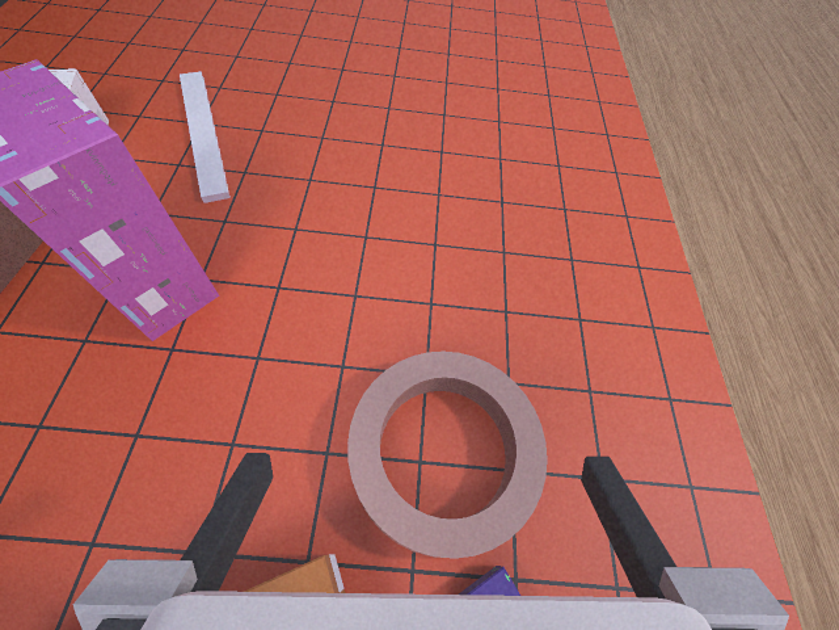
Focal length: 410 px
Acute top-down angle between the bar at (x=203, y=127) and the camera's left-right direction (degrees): 69
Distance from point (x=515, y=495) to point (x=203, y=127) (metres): 0.382
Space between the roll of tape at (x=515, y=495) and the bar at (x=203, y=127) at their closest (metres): 0.202
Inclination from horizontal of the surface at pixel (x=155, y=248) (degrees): 90
